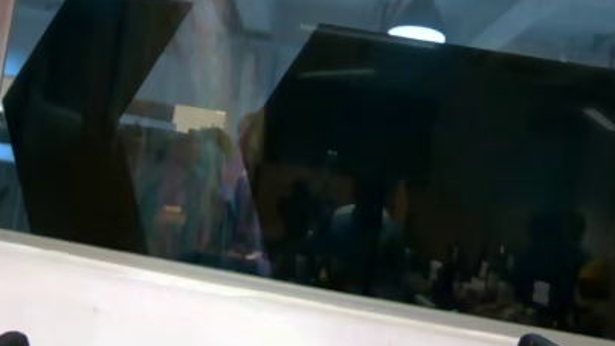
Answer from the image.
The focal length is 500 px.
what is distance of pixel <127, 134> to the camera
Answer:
0.814 m
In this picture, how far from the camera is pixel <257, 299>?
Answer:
0.772 m
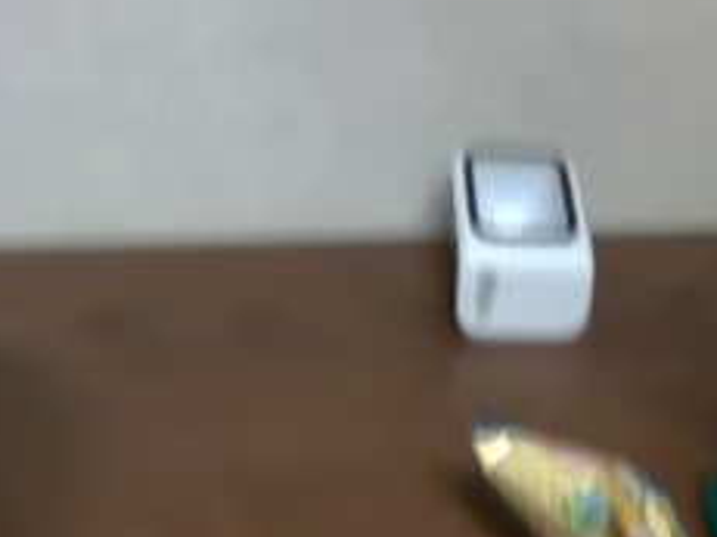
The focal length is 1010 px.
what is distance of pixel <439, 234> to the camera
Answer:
0.778 m
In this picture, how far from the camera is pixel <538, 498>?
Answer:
0.427 m
